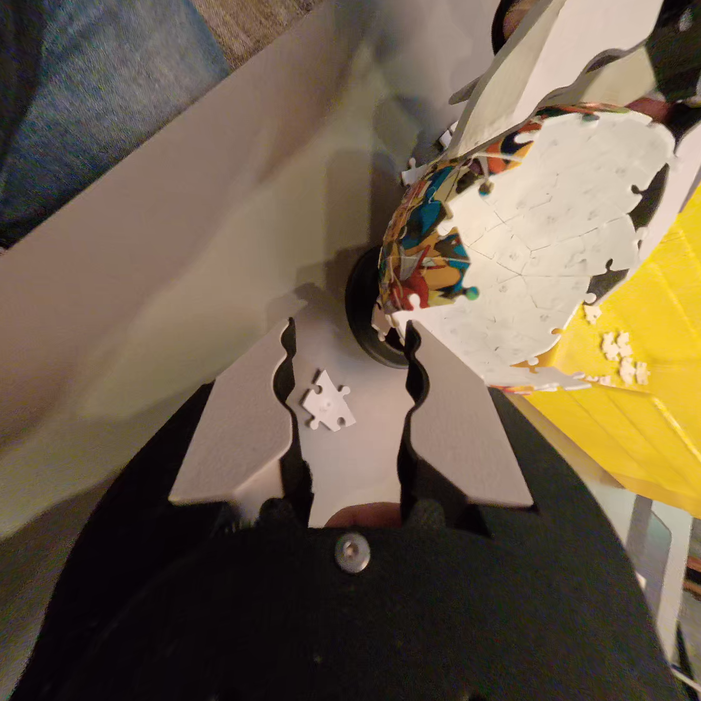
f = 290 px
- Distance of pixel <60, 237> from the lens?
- ~132 mm
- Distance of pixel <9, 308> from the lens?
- ~123 mm
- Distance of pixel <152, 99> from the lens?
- ~180 mm
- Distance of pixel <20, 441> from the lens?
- ~123 mm
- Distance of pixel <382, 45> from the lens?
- ~221 mm
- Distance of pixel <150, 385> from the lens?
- ~145 mm
